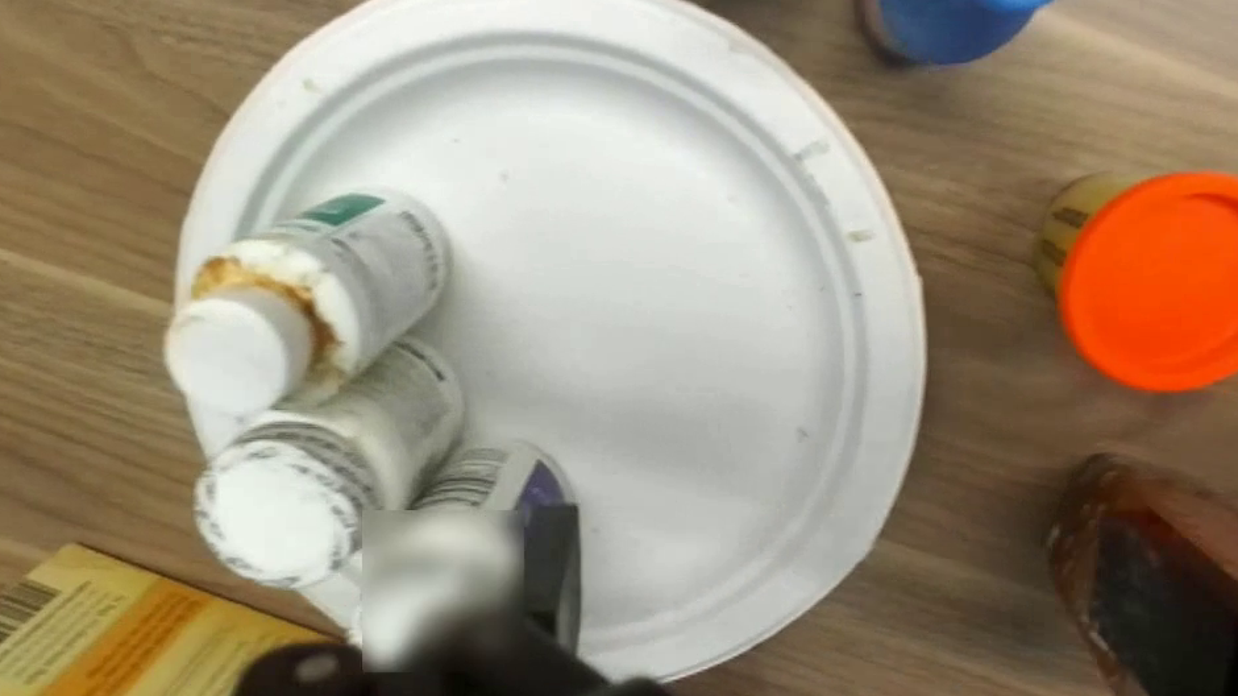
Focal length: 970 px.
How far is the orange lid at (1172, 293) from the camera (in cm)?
21.9
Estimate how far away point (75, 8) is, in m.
0.273
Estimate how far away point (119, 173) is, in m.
0.289
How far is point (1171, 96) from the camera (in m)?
0.258
